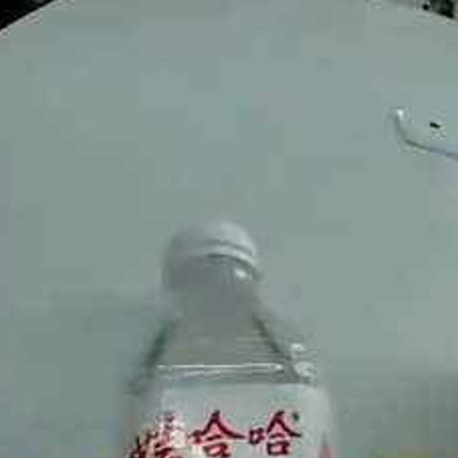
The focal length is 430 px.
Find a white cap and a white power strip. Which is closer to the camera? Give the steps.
White cap: pixel (220, 239), depth ≈ 13.2 cm
White power strip: pixel (430, 134), depth ≈ 28.6 cm
Compare the depths: 13.2 < 28.6
Closer: white cap
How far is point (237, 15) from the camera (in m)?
0.443
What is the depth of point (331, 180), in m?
0.232
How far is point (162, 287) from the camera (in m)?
0.173
